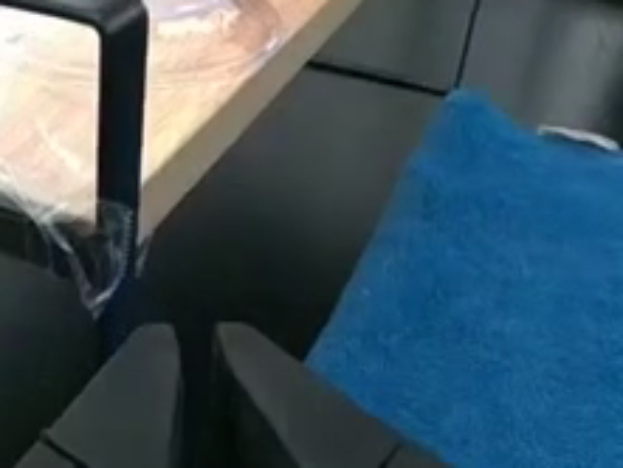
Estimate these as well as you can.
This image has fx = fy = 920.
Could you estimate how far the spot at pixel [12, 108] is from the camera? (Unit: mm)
157 millimeters.

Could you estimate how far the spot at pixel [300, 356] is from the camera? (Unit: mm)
336 millimeters.

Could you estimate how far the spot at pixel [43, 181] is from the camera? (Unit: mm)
139 millimeters.

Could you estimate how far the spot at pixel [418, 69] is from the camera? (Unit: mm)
548 millimeters.

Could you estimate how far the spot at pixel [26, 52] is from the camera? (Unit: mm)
174 millimeters.

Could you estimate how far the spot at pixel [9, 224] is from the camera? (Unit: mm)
137 millimeters.

